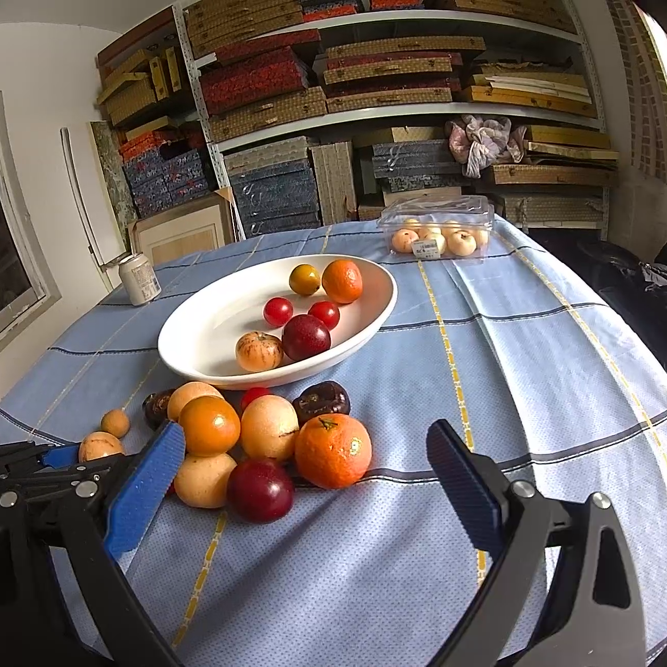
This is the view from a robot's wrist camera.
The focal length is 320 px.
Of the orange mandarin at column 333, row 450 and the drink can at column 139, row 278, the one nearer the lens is the orange mandarin.
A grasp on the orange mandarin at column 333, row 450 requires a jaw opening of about 45 millimeters.
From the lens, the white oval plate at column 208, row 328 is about 372 millimeters away.
